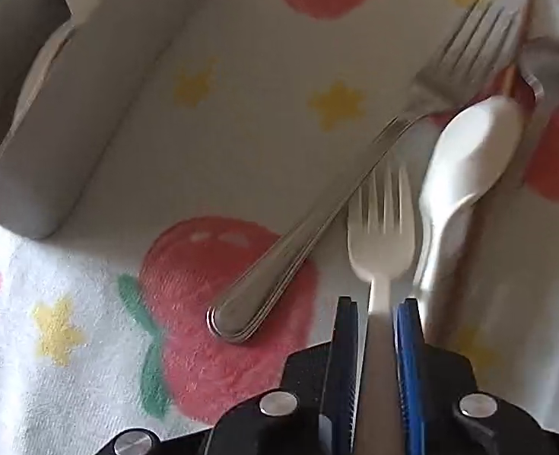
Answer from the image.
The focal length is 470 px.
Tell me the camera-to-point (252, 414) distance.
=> about 3.1 inches
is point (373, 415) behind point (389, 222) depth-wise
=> no
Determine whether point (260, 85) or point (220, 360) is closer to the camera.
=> point (220, 360)
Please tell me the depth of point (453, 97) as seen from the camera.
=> about 7.1 inches
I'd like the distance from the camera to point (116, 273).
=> about 7.5 inches
